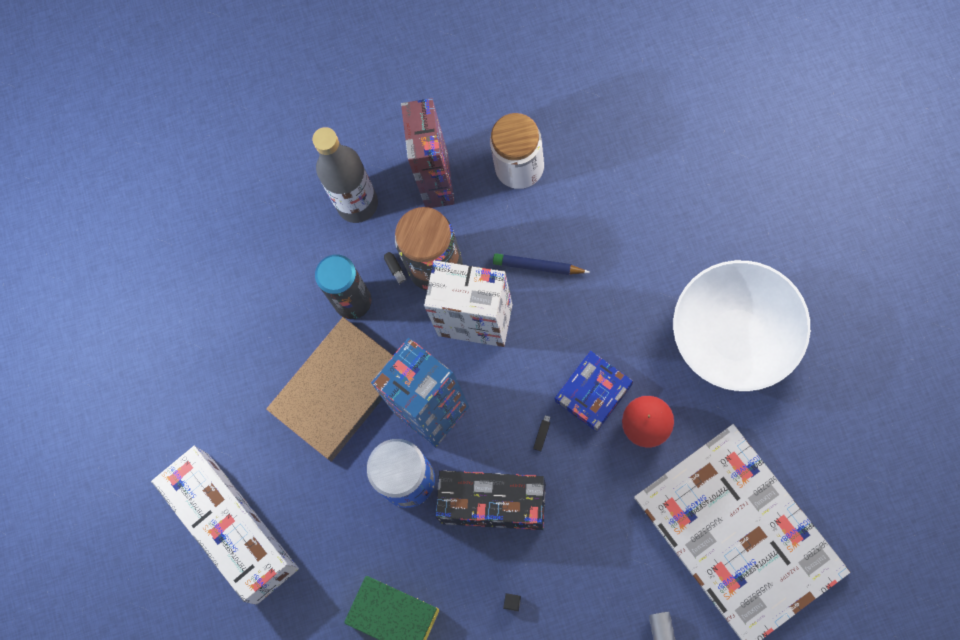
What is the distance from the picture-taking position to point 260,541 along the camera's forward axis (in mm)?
1682

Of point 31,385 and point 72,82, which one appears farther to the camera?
point 72,82

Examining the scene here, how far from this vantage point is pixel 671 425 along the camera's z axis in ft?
5.58

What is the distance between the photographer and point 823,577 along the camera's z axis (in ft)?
5.46

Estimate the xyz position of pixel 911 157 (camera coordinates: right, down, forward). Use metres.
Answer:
(0.592, -0.223, 1.813)

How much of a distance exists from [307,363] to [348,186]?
24.7 cm

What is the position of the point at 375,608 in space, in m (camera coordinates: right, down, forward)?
(-0.133, 0.367, 1.682)

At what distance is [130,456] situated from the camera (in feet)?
5.90

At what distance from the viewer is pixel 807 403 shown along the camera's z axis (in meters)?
1.74

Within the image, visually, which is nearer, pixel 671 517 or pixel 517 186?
pixel 671 517

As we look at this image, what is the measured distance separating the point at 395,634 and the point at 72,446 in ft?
1.71

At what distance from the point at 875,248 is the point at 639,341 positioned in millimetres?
343

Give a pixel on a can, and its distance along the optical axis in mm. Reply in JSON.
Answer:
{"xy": [400, 473], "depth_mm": 1648}

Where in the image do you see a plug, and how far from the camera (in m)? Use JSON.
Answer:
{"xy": [542, 434], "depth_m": 1.751}

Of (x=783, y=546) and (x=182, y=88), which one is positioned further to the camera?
(x=182, y=88)

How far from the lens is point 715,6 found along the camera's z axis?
6.225 ft

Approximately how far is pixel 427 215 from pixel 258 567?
0.50 meters

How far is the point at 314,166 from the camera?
1.89 metres

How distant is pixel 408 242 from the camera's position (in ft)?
5.55
